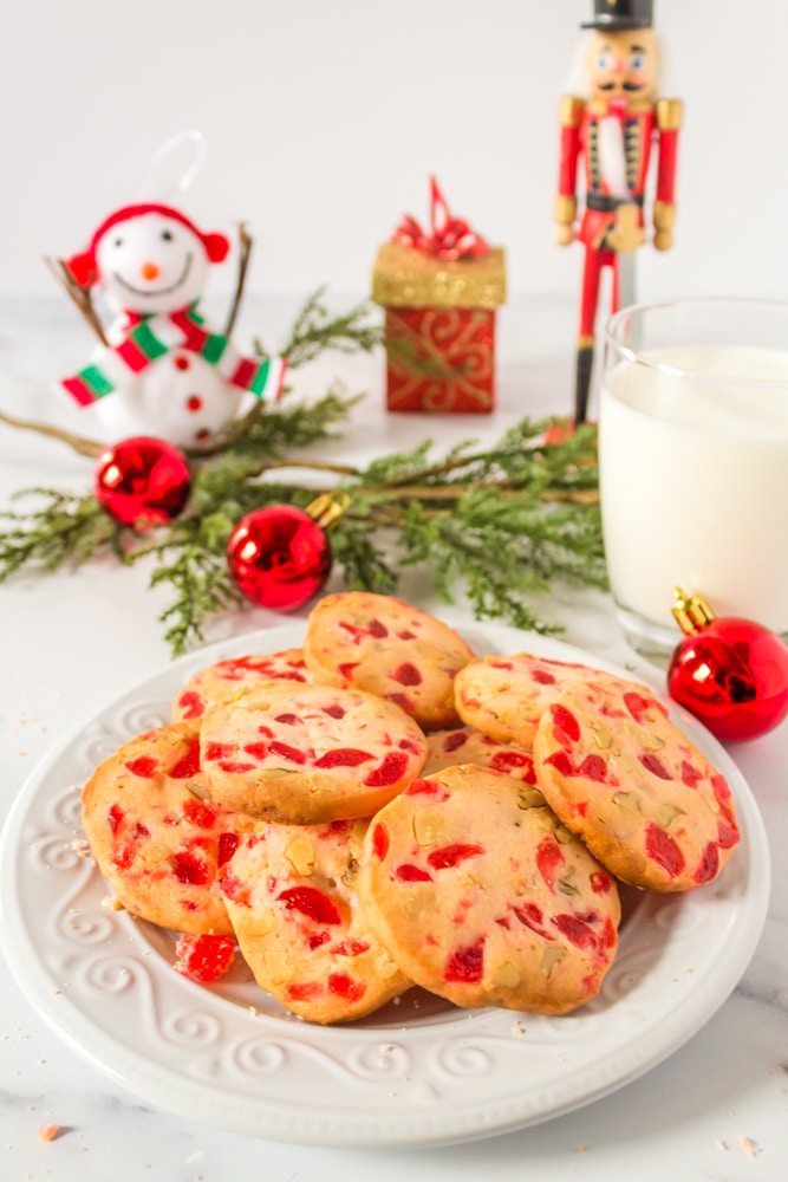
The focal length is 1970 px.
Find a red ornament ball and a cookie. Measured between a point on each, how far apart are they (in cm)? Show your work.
Red ornament ball: pixel (279, 557), depth ~ 64.2 cm
Cookie: pixel (489, 894), depth ~ 48.9 cm
Difference in the image plane ~ 10.6 cm
Depth difference = 64.2 - 48.9 = 15.3 cm
Straight-line distance = sqrt(difference in the image plane**2 + depth difference**2) = sqrt(10.6**2 + 15.3**2) = 18.6 cm
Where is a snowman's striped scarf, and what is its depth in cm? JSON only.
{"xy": [169, 342], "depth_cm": 73.3}
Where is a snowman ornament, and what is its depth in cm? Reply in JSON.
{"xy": [162, 332], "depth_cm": 73.1}
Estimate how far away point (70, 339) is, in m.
0.874
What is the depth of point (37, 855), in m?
0.522
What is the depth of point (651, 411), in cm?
60.0
